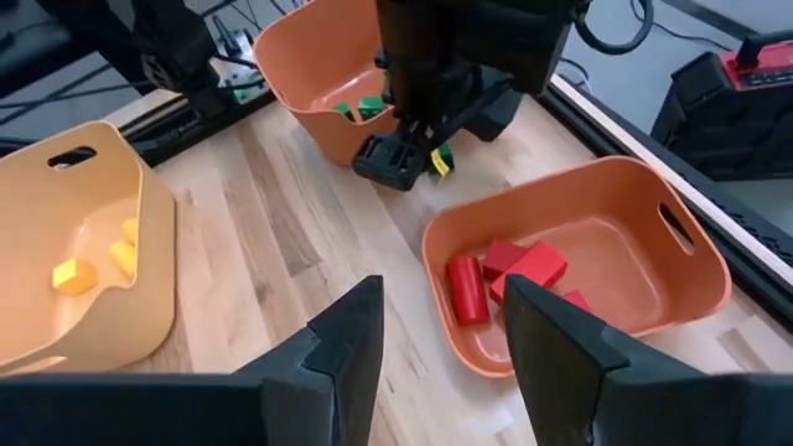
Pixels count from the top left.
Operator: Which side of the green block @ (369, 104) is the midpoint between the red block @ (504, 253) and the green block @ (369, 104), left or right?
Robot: right
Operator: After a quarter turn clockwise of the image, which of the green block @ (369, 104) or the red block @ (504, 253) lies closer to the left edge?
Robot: the red block
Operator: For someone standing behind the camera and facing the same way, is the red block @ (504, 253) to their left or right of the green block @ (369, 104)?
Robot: right
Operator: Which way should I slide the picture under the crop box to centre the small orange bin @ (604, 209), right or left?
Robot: left
